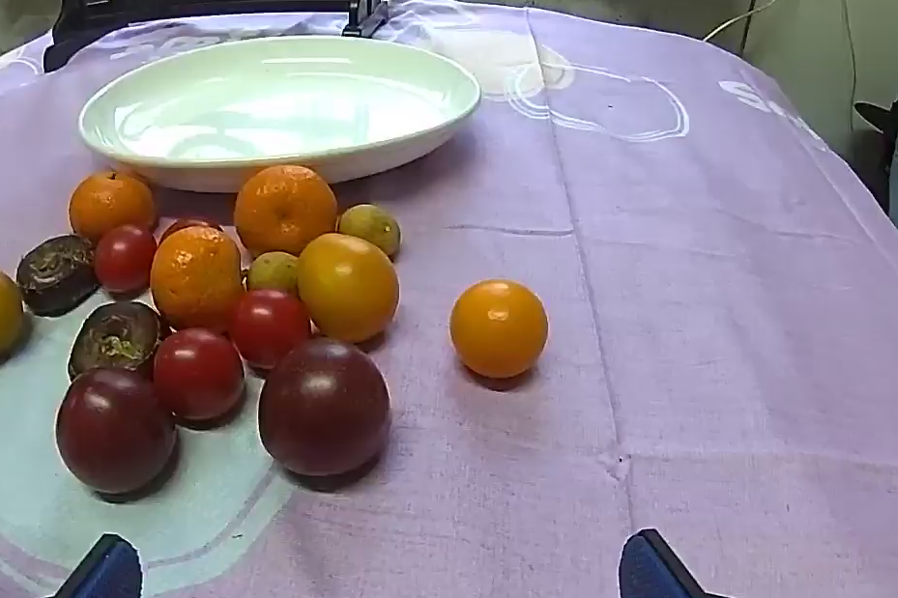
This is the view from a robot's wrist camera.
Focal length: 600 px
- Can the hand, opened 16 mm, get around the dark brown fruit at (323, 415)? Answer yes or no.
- No
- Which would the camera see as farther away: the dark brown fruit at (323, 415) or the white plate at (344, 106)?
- The white plate
